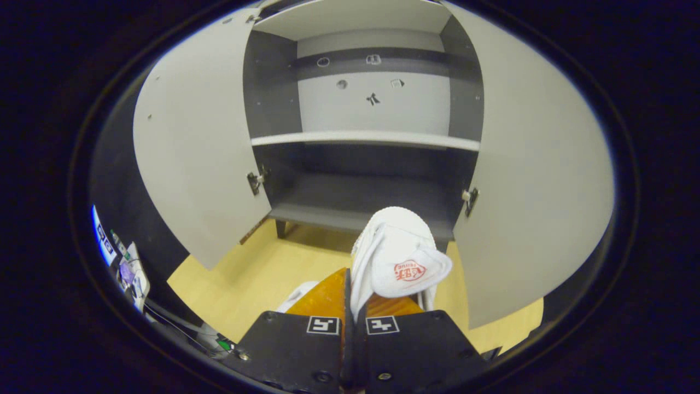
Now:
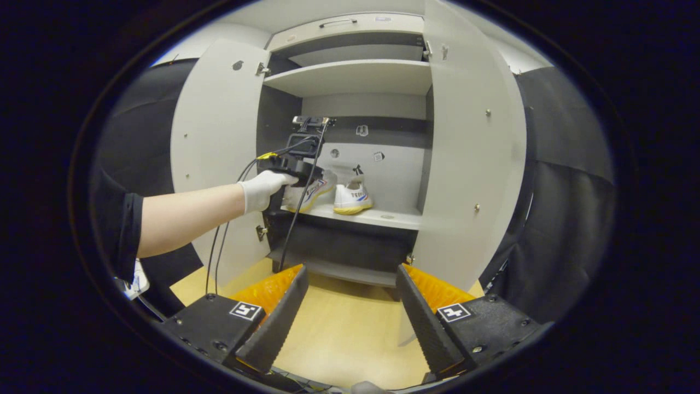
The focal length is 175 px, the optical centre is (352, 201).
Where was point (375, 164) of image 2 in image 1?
[394, 92]
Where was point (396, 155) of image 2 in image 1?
[418, 82]
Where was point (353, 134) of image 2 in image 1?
[362, 64]
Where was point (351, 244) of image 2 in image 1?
[375, 192]
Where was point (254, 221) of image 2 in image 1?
[245, 169]
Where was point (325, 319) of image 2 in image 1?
hidden
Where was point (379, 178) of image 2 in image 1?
[400, 105]
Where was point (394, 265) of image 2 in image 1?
[435, 214]
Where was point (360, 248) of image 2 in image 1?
[387, 195]
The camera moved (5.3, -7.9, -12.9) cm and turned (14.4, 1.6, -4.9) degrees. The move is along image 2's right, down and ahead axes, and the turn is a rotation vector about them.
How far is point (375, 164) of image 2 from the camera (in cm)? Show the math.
Match in image 1: (394, 92)
Lens distortion: too large to triangulate
Depth by eye ≈ 63.1 cm
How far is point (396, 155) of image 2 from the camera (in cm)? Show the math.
Match in image 1: (418, 82)
Lens distortion: too large to triangulate
Depth by eye ≈ 59.7 cm
